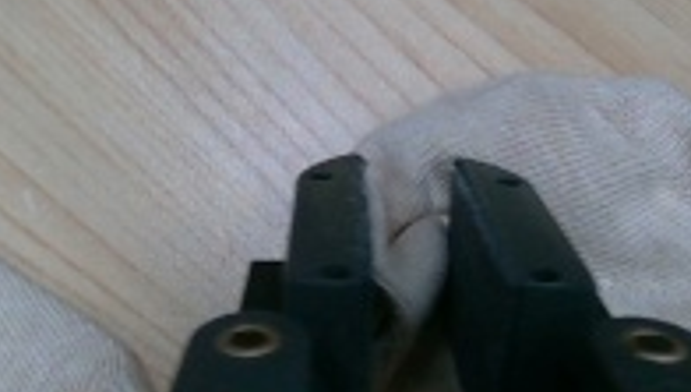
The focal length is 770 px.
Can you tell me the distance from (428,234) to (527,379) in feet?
0.088

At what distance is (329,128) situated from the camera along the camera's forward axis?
0.132m

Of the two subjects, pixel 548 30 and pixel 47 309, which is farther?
pixel 548 30

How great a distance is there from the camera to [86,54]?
133 mm

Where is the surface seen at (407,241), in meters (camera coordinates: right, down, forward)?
(0.008, 0.006, 0.095)

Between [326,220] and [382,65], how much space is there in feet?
0.206

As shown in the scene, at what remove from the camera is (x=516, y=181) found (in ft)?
0.299

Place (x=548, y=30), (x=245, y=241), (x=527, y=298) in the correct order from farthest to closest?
(x=548, y=30), (x=245, y=241), (x=527, y=298)

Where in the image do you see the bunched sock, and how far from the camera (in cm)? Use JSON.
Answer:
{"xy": [675, 213], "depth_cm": 9.5}

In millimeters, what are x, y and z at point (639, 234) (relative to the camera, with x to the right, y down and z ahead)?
(36, 5, 94)

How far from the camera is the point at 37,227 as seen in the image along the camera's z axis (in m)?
0.117

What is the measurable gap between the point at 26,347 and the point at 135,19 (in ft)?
0.206

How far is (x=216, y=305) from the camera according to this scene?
0.374ft

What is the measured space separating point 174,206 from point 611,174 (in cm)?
6.5

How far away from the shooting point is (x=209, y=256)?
118mm

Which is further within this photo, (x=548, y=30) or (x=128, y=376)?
(x=548, y=30)

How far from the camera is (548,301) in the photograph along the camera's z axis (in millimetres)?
71

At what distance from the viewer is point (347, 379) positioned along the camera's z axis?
72mm
